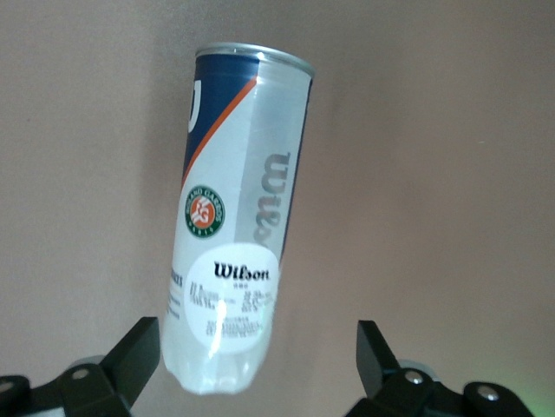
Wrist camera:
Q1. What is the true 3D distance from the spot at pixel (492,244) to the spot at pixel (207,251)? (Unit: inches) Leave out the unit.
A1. 11.5

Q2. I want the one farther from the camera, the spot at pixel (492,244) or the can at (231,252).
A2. spot at pixel (492,244)

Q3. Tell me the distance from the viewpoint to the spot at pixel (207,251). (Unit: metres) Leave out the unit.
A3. 0.193

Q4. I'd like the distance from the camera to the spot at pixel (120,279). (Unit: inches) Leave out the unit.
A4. 10.0

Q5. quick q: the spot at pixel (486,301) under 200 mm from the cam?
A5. no

